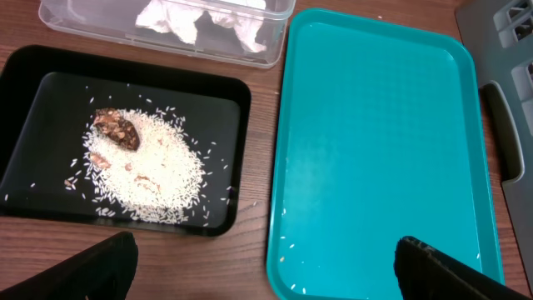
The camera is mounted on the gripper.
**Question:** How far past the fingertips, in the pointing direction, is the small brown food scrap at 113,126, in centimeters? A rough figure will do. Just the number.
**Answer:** 21

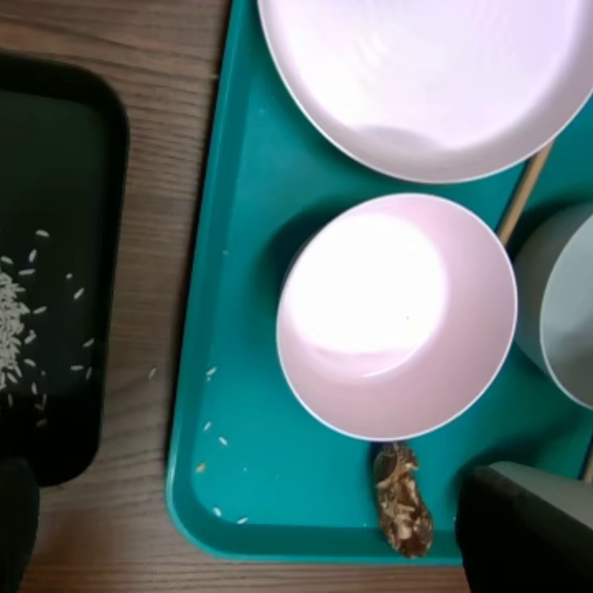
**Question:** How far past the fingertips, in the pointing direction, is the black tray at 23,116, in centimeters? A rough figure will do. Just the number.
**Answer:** 19

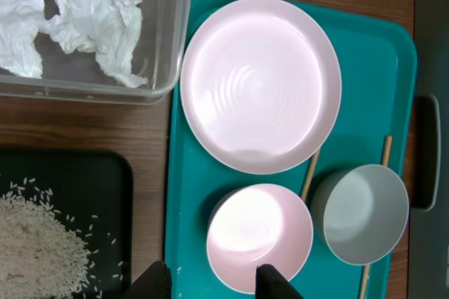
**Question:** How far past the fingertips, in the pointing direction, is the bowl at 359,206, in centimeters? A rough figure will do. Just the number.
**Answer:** 27

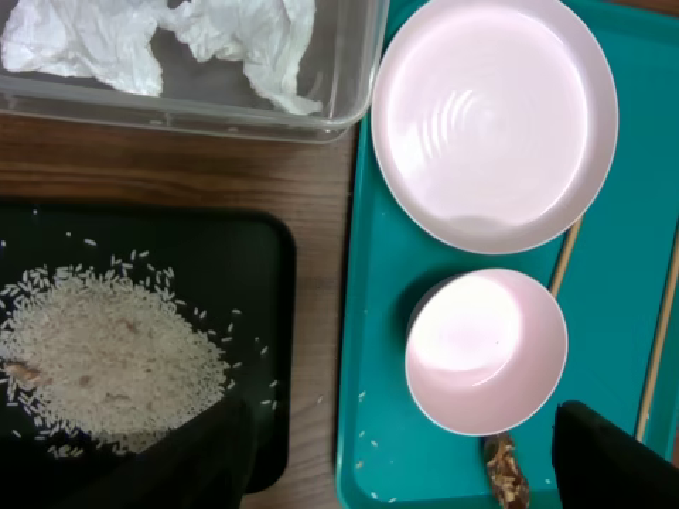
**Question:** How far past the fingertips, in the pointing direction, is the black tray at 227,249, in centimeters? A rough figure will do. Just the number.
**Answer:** 21

